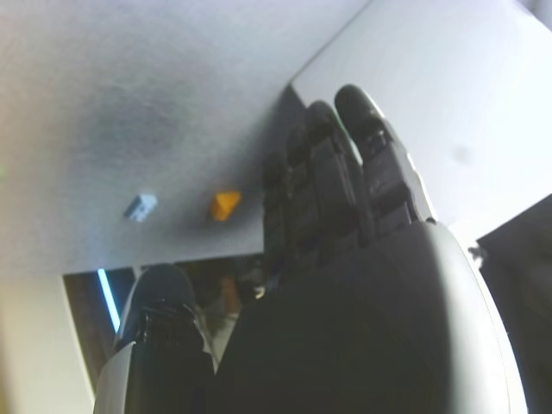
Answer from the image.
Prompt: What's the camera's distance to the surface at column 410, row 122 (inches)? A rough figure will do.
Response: about 7 inches

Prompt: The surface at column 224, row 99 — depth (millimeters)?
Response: about 225 millimeters

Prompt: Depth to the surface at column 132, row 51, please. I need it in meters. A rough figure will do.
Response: about 0.16 meters

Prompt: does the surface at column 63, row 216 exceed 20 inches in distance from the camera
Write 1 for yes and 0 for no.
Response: 0

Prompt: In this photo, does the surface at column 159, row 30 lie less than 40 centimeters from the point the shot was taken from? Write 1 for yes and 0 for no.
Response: 1

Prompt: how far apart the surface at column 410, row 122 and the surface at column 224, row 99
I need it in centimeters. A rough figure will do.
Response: about 14 centimeters

